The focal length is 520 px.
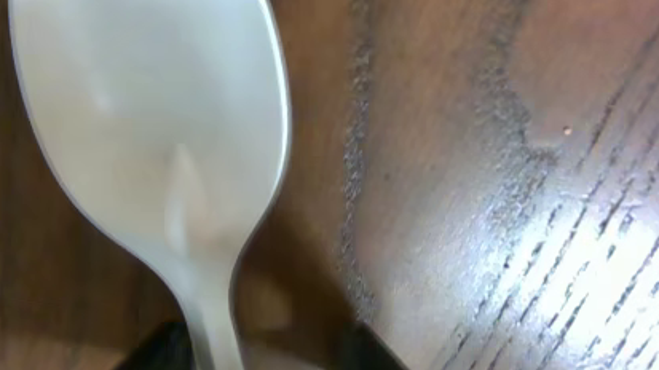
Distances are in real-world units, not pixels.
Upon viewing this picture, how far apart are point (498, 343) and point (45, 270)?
0.085 meters

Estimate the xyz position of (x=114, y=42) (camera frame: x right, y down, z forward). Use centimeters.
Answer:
(-3.3, -2.2, 7.5)

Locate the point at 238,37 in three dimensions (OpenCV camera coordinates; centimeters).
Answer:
(-1.4, -2.2, 7.7)

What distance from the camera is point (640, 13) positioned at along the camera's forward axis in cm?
8.2

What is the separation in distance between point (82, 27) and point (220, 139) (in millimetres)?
27

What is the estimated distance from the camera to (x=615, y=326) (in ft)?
0.325

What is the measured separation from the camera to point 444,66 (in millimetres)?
83

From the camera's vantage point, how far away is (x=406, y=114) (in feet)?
0.280

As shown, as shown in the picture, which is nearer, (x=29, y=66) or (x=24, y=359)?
(x=29, y=66)

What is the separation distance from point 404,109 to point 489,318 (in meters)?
0.041

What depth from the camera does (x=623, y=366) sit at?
0.334ft

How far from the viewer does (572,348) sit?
10.0cm

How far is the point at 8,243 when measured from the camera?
0.089 meters

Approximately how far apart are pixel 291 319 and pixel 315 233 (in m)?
0.018

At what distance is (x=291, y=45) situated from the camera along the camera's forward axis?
0.266 feet

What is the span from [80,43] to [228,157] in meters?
0.029

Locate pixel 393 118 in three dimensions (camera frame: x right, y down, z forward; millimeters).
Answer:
(10, -11, 85)

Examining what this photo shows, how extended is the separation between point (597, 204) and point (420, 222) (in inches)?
1.14

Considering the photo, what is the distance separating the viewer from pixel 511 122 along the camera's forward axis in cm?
8.6
